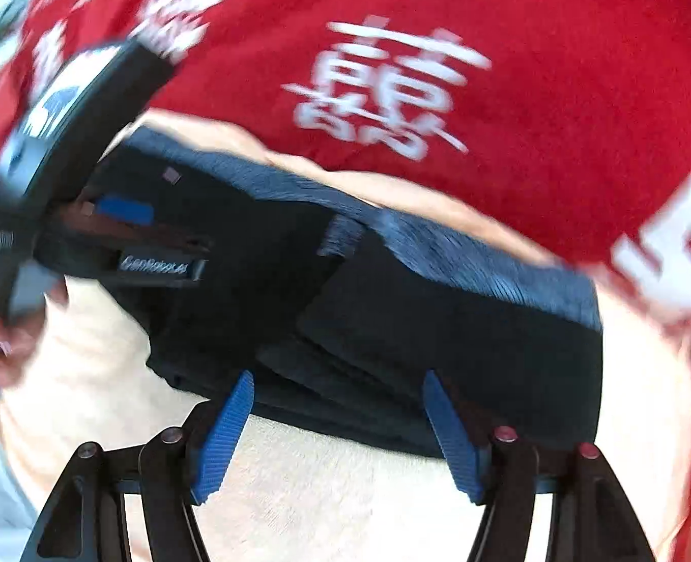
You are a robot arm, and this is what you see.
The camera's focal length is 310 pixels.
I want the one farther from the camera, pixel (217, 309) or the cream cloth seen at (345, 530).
The more distant is pixel (217, 309).
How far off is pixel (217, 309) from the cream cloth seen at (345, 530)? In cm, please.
~17.2 centimeters
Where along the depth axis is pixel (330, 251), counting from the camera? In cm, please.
I'd say 23.9 centimeters.
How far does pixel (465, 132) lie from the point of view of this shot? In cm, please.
That's 24.3 centimeters.
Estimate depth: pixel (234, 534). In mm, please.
It's 139 millimeters away.
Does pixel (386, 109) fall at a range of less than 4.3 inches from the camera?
nope
